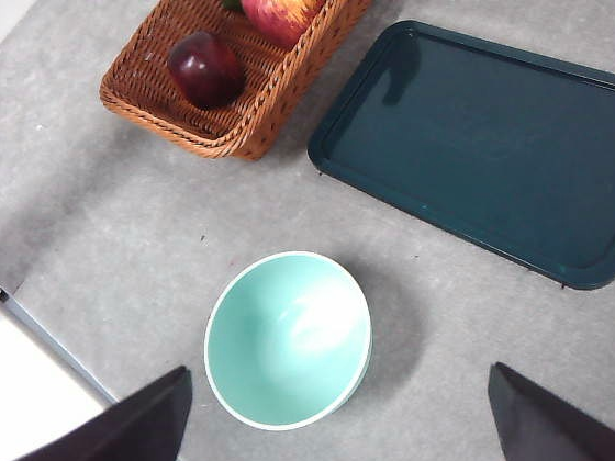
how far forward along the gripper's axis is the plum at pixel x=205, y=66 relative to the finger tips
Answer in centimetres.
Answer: Approximately 38 cm.
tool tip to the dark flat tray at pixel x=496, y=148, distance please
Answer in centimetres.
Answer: Approximately 31 cm.
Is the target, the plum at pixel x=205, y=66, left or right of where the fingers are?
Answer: Left.
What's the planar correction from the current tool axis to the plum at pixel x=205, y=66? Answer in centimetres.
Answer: 12 cm left / 7 cm up.
